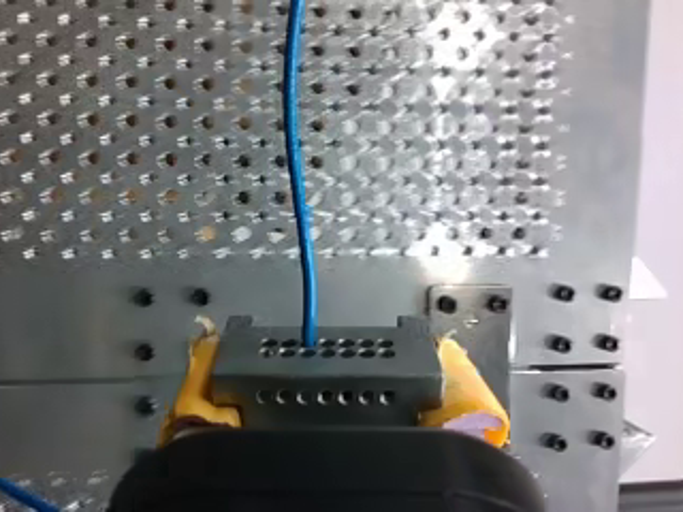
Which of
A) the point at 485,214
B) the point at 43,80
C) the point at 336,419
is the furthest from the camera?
the point at 485,214

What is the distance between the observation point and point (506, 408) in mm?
380

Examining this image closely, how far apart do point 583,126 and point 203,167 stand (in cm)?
21.8

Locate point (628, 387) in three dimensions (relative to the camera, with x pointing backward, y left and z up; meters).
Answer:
(-0.425, -0.186, -0.085)

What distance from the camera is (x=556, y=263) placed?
383 millimetres

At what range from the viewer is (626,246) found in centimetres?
38.9

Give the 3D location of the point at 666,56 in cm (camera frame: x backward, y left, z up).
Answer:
(-38.8, -19.0, 11.6)

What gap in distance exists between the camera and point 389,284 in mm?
368

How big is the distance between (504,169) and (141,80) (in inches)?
8.12

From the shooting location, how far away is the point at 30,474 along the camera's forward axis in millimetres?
343

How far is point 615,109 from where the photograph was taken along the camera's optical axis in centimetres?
38.2

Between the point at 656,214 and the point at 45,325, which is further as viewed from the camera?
the point at 656,214

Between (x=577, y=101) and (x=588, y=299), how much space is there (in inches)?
4.55

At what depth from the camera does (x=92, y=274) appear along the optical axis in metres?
0.34

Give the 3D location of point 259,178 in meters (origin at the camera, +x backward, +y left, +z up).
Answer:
(-0.353, 0.045, 0.043)

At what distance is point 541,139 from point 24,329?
0.30 meters

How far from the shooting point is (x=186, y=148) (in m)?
0.34

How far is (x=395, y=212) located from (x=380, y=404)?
0.25 meters

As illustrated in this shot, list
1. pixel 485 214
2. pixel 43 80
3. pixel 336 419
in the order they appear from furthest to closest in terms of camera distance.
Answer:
pixel 485 214
pixel 43 80
pixel 336 419

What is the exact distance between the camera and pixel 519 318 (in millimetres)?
382

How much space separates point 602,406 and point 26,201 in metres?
0.35

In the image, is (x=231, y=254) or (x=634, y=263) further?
(x=634, y=263)

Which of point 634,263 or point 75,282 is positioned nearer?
point 75,282
